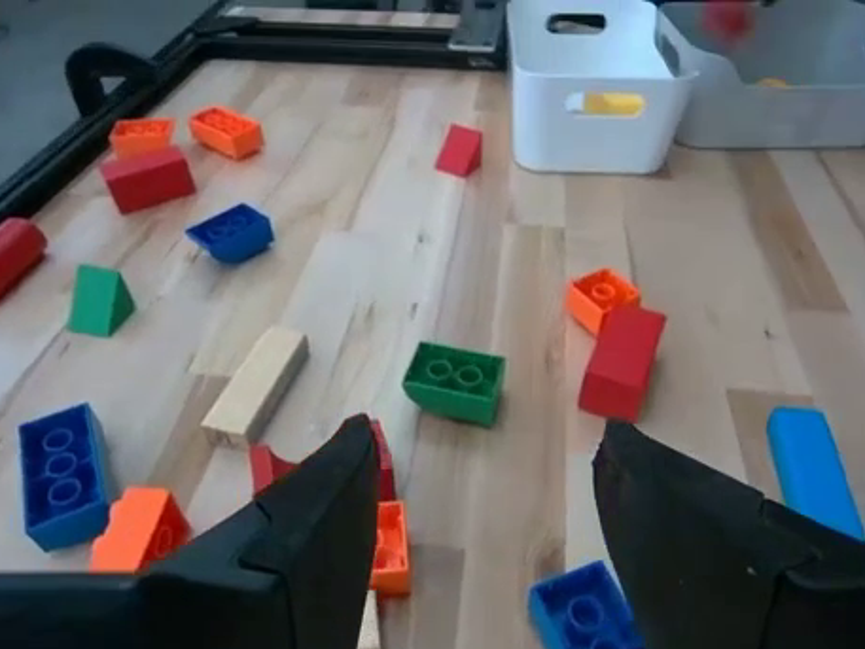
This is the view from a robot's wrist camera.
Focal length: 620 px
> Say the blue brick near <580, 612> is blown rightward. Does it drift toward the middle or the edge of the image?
The edge
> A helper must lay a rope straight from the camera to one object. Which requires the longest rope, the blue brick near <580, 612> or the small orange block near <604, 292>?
The small orange block
